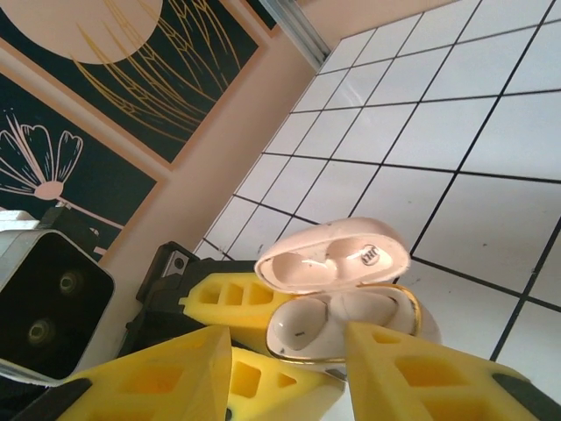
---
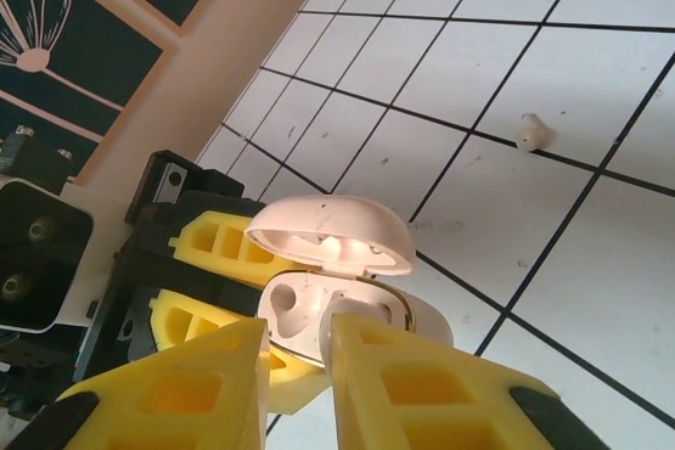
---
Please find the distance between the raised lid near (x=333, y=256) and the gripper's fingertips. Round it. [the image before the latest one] Approx. 3cm
